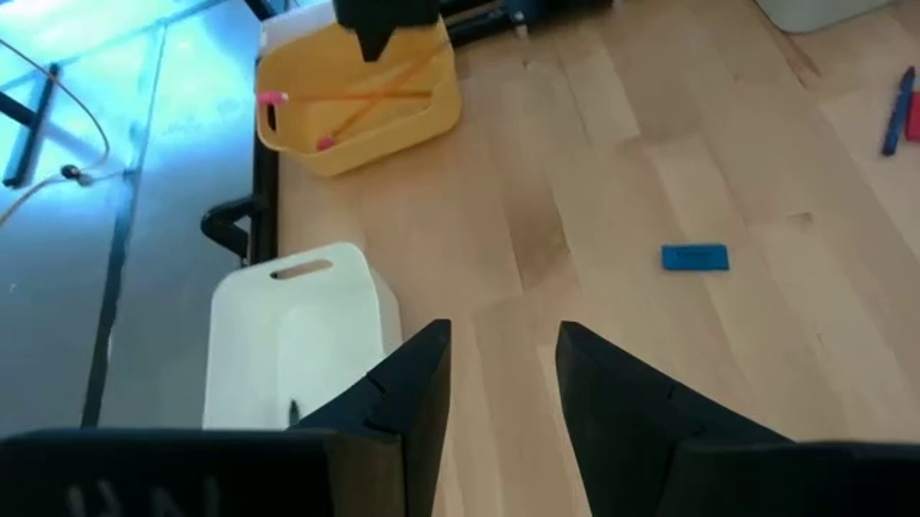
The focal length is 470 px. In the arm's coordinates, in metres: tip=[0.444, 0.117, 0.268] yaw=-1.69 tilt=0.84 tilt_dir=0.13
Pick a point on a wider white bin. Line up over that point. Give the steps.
Wider white bin: pixel (305, 328)
Going straight down, the gripper lands at: (579, 445)
Offset right in the picture ≈ -0.242 m
Offset up in the picture ≈ 0.110 m
Picture right, in the arm's axes = (cos(yaw), sin(yaw)) = (cos(-1.69), sin(-1.69)) = (-0.119, -0.993)
Picture up, in the arm's axes = (-sin(yaw), cos(yaw)) = (0.993, -0.119)
Move = offset right × picture right + offset up × picture up = -0.242 × (-0.119, -0.993) + 0.110 × (0.993, -0.119) = (0.138, 0.227) m
Target = tip + move = (0.444, 0.117) + (0.138, 0.227) = (0.582, 0.344) m
Length of the move = √(0.138² + 0.227²) = 0.266 m
Lined up before moving (within 0.02 m)? 0.266 ≥ 0.02, so no
